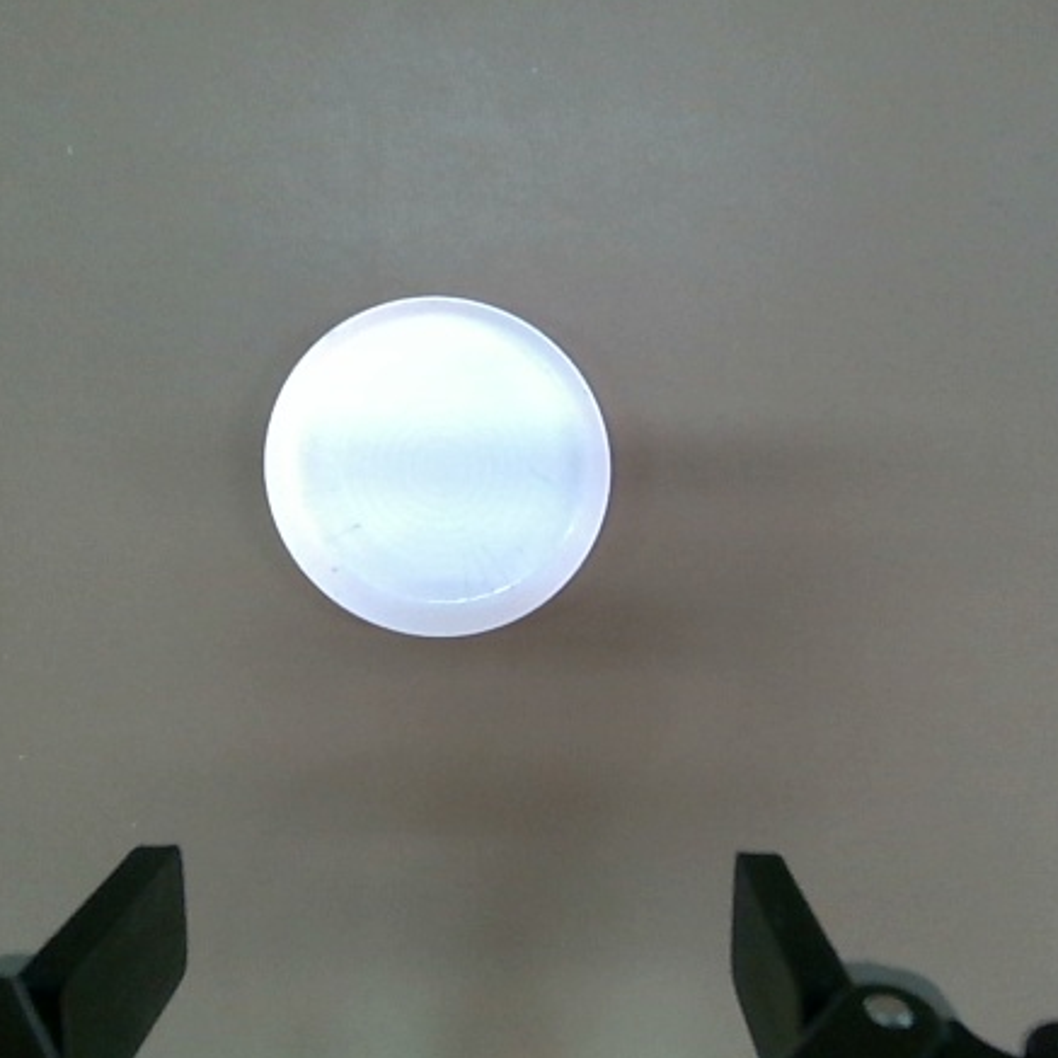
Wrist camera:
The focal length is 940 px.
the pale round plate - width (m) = 0.184
